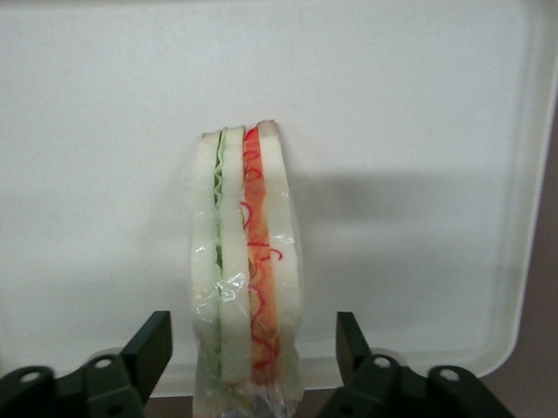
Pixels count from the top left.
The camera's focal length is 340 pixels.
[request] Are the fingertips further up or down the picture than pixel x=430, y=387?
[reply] Up
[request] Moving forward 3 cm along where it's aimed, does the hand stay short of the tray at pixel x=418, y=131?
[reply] Yes
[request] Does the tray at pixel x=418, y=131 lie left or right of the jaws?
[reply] right
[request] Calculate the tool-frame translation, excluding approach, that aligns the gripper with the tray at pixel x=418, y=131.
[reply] 9.7 cm right, then 9.4 cm up
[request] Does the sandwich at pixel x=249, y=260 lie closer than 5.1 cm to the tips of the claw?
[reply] Yes
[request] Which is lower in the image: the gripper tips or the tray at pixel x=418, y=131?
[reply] The gripper tips
